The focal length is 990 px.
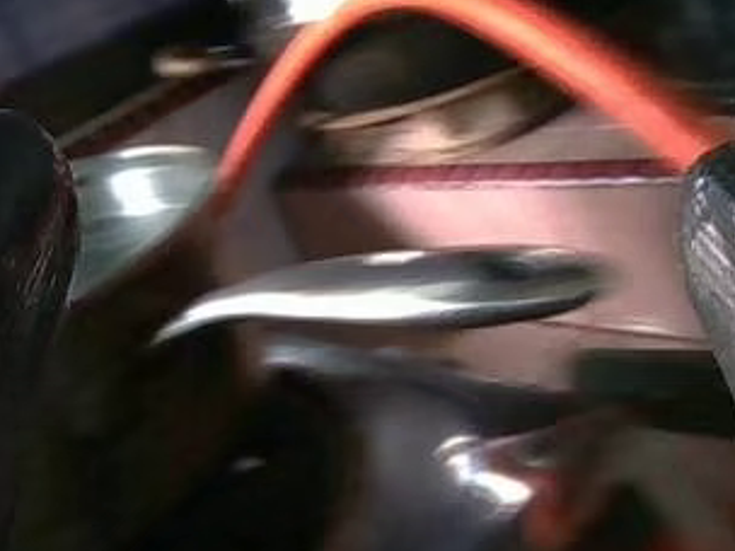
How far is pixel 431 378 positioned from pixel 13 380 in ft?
1.099

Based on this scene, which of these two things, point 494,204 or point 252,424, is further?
point 494,204

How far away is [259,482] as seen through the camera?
1.182ft

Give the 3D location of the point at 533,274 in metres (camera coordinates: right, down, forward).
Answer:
(0.036, -0.001, 0.216)

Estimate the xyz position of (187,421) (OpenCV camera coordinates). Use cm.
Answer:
(-6.1, 4.9, 33.6)

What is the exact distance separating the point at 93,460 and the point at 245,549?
62 millimetres

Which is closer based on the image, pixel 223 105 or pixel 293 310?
pixel 293 310

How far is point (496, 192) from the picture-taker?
1.863ft

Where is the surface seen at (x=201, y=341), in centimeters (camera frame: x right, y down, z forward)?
(-5.6, 2.2, 33.5)

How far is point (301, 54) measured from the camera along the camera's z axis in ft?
1.724

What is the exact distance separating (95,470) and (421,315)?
0.454 feet

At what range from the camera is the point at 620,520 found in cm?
32.9

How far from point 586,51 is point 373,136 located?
34.1 centimetres

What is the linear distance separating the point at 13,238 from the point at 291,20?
50.7 cm

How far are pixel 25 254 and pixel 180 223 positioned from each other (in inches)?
9.72

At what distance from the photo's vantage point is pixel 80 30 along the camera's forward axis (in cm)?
72.6

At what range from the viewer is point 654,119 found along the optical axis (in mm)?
284

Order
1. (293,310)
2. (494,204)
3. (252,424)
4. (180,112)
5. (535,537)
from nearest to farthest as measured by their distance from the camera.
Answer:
(293,310) < (535,537) < (252,424) < (494,204) < (180,112)

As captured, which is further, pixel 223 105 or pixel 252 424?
pixel 223 105

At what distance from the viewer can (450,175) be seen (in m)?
0.599

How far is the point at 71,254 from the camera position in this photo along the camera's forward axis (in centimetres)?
9.8

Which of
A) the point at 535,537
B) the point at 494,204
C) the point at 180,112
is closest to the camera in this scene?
the point at 535,537

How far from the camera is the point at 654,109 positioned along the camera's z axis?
284 mm
